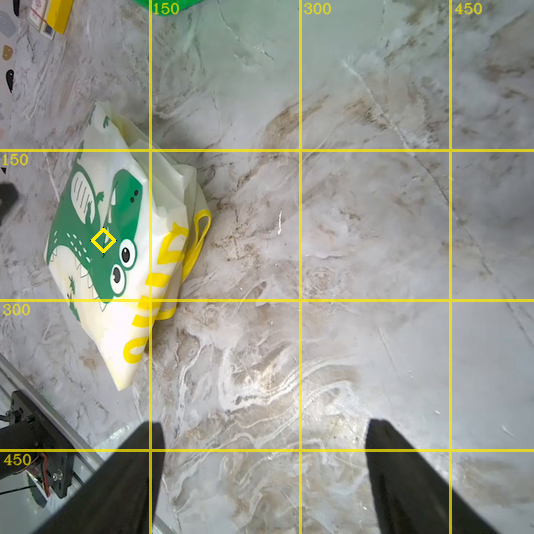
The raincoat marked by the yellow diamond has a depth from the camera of 0.274 m.
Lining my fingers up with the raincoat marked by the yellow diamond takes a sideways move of 0.151 m to the left.
